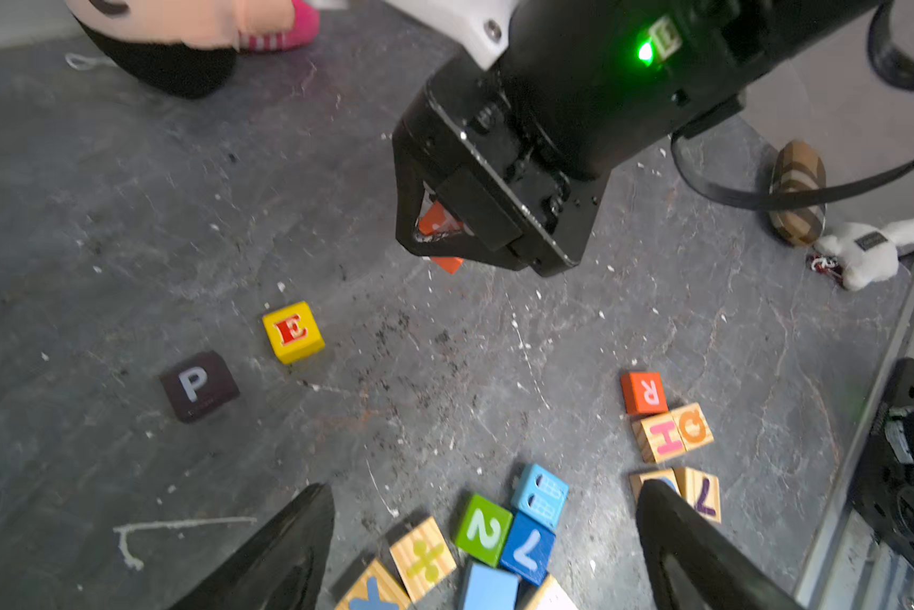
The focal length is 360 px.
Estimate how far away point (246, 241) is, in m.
0.275
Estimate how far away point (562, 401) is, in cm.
28.4
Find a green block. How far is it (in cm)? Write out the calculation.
Location: (485, 526)
Edges: (462, 522), (505, 539)
Size in the image = sqrt((505 - 462)^2 + (539 - 522)^2) = 46 px
Physical size: about 2.9 cm
Depth = focal length * physical size / size in the image = 360 * 2.9 / 46 = 22.7 cm
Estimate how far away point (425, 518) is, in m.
0.231
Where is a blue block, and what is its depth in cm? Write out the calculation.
Location: (492, 586)
Edges: (462, 593), (515, 606)
Size in the image = sqrt((515 - 462)^2 + (606 - 593)^2) = 55 px
Physical size: about 3.3 cm
Depth = focal length * physical size / size in the image = 360 * 3.3 / 55 = 21.6 cm
